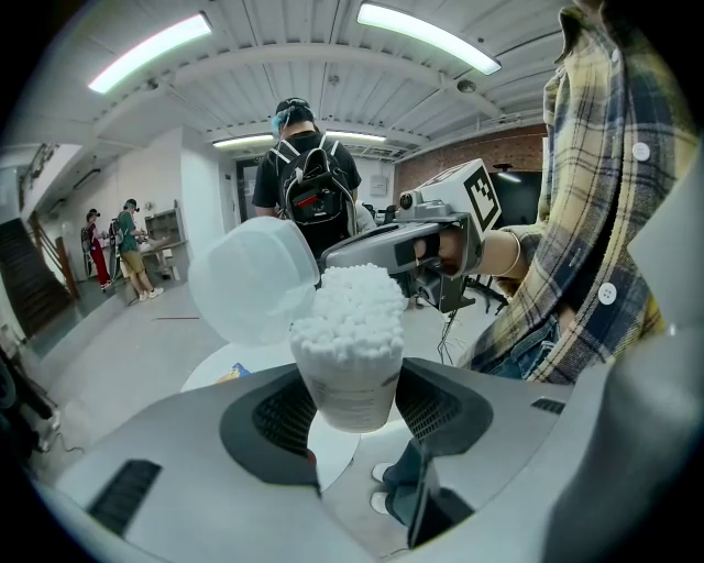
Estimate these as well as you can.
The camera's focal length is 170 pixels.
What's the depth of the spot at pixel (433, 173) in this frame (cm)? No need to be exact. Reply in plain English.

The spot at pixel (433, 173) is at a depth of 309 cm.

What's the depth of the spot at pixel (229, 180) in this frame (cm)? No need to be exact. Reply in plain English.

The spot at pixel (229, 180) is at a depth of 326 cm.

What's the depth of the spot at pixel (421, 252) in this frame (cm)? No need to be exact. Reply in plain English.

The spot at pixel (421, 252) is at a depth of 14 cm.

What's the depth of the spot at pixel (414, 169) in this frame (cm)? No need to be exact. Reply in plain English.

The spot at pixel (414, 169) is at a depth of 374 cm.

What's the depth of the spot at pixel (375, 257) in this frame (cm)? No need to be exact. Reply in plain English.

The spot at pixel (375, 257) is at a depth of 13 cm.

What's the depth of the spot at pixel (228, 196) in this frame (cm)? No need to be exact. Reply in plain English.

The spot at pixel (228, 196) is at a depth of 331 cm.

